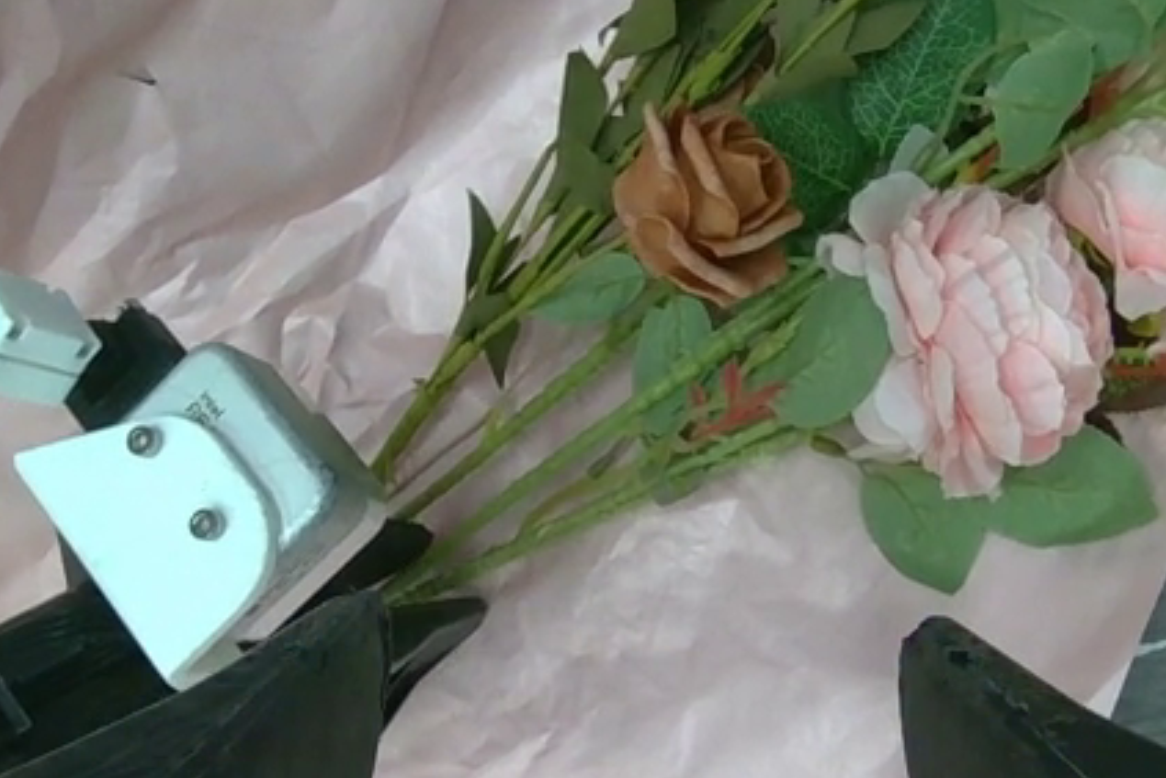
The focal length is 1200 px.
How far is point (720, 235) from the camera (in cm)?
26.6
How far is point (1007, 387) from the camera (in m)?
0.255
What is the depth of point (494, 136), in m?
0.387
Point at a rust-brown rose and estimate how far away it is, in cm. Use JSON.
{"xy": [707, 213], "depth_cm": 26.5}
